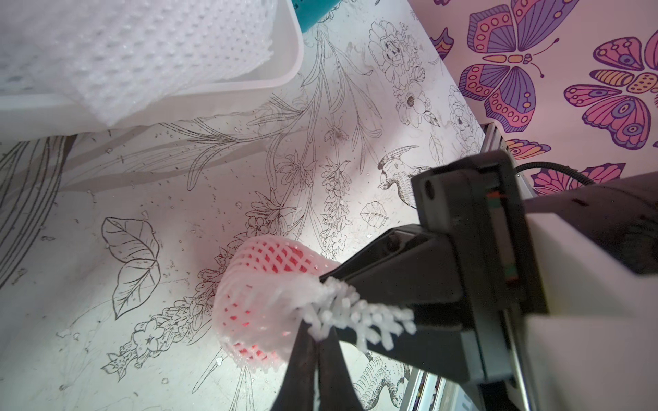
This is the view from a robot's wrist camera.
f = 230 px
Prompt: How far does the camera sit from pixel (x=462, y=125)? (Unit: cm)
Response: 46.7 centimetres.

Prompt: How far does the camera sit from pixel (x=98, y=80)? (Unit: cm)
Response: 9.7 centimetres.

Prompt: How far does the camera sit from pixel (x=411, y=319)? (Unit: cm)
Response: 8.9 centimetres.

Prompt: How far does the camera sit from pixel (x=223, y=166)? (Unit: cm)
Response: 21.3 centimetres.

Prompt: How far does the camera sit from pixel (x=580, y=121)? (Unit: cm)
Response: 45.1 centimetres.

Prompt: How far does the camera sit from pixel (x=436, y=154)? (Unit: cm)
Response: 39.9 centimetres.

